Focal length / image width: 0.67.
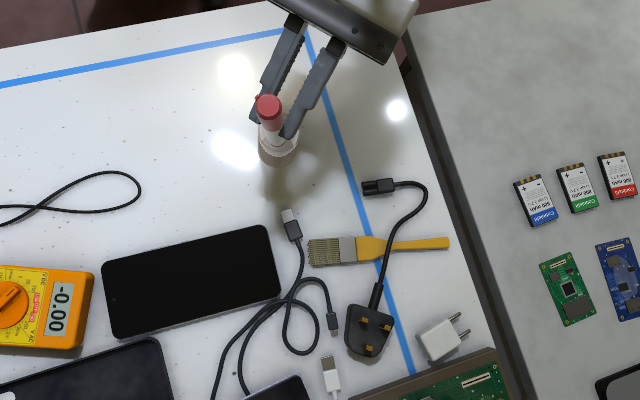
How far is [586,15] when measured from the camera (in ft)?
1.779

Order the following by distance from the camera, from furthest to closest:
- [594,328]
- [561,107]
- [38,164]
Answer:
[561,107] > [594,328] > [38,164]

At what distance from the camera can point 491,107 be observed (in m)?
0.499

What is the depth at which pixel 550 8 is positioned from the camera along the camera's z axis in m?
0.537

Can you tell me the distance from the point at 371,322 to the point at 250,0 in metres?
1.172

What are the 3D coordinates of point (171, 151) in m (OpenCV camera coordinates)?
(-0.149, -0.049, 0.439)

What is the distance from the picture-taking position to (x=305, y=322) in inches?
16.75

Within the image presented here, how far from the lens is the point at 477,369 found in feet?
1.386

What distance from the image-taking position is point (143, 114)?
44.2cm

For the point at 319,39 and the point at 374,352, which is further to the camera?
the point at 319,39

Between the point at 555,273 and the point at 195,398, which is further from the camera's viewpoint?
the point at 555,273

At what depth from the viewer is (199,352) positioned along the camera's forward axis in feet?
1.336

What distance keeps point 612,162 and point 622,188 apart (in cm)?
3.1

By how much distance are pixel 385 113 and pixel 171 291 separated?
286mm

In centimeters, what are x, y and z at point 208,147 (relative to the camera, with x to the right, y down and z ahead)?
(-11.4, -5.4, 44.5)

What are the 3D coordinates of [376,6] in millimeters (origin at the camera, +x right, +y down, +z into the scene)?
(39, -132, 298)

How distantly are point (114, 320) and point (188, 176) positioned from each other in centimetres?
14.9

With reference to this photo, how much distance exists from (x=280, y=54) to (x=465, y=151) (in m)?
0.254

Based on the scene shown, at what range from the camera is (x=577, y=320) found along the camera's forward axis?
46.4cm

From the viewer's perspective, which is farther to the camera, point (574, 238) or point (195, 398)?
point (574, 238)

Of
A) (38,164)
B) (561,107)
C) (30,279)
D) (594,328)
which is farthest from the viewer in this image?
(561,107)

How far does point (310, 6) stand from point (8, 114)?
323 mm

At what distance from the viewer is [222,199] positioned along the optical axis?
43.7 centimetres
